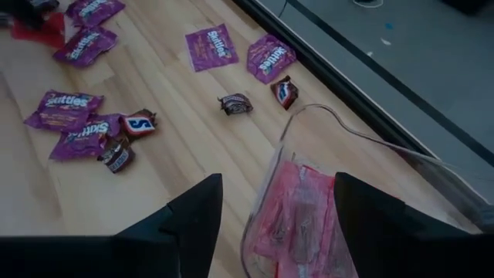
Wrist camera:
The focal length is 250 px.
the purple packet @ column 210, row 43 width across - 7.2 cm.
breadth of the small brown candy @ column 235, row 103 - 2.5 cm.
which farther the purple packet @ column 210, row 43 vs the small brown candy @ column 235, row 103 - The purple packet.
